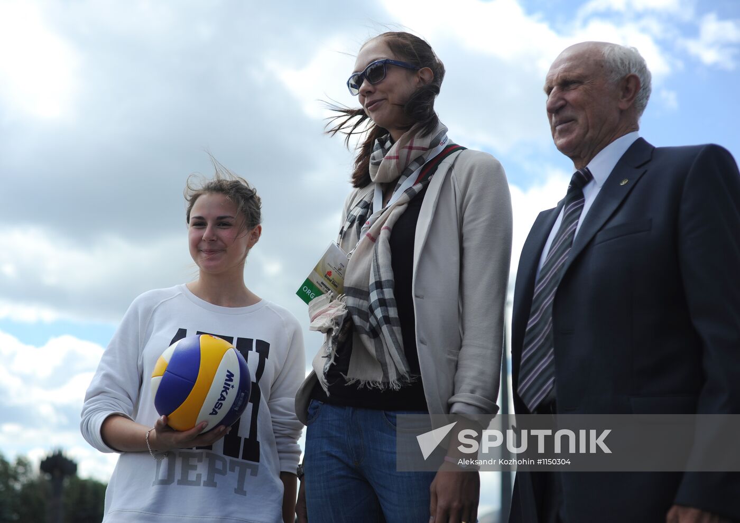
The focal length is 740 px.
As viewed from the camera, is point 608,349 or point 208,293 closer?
point 608,349

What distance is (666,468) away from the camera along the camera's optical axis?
2.54 m

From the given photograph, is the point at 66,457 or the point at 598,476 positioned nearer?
the point at 598,476

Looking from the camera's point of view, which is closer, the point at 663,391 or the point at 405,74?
the point at 663,391

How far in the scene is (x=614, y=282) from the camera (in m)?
2.75

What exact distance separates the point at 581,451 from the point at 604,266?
694mm

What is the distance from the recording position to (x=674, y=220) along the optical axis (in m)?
2.71

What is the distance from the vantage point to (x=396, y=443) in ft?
10.2

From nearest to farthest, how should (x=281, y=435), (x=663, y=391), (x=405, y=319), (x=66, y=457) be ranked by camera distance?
(x=663, y=391)
(x=405, y=319)
(x=281, y=435)
(x=66, y=457)

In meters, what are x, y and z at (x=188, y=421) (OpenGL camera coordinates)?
(-0.88, -0.78, -3.60)

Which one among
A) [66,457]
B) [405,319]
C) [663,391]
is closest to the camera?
[663,391]

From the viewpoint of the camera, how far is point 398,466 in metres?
3.08

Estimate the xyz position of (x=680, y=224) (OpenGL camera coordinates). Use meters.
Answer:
(1.11, 0.13, -2.66)

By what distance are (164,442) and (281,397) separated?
79 centimetres

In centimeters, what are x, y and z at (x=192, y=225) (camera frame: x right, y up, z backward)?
(-109, 22, -454)

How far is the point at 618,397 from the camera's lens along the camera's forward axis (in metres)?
2.66

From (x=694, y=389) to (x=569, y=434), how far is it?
0.49m

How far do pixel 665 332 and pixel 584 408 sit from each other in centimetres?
41

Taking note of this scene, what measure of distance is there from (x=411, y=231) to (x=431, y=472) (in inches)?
42.0

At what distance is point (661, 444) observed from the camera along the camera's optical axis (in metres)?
2.54

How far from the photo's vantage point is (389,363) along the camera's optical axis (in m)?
3.19

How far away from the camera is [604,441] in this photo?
8.80ft

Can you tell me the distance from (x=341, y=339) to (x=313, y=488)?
2.21 ft
